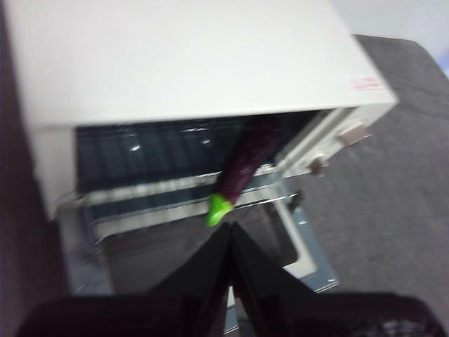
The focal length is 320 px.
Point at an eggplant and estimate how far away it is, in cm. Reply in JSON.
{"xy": [257, 140], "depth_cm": 37.0}
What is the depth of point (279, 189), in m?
0.449
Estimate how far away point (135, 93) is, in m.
0.224
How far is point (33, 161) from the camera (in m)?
0.380
